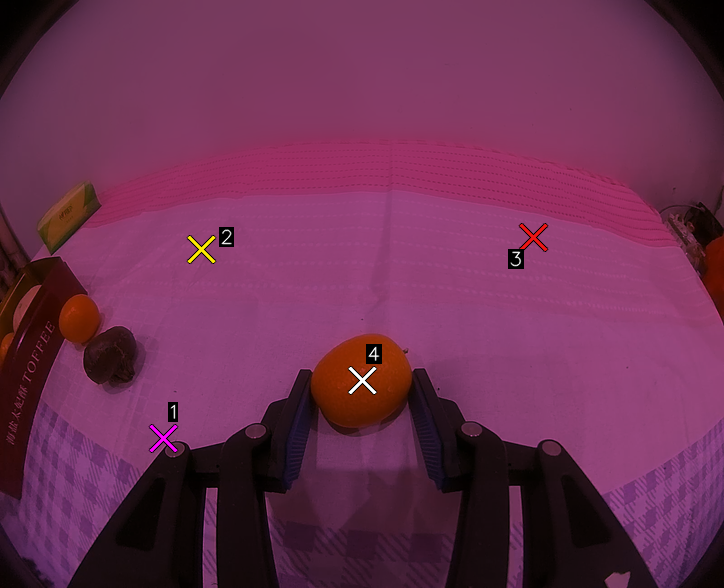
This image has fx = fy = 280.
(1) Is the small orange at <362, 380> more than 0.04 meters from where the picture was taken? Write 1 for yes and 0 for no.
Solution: 1
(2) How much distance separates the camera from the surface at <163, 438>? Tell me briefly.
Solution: The surface at <163, 438> is at a depth of 0.105 meters.
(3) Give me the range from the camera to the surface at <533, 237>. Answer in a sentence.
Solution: Looking through the camera, the surface at <533, 237> is about 0.200 meters away.
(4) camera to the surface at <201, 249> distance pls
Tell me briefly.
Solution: The depth of the surface at <201, 249> is 0.197 meters.
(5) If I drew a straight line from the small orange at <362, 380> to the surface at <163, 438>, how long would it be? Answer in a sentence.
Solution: The 3D distance between the small orange at <362, 380> and the surface at <163, 438> comes to 0.109 meters.
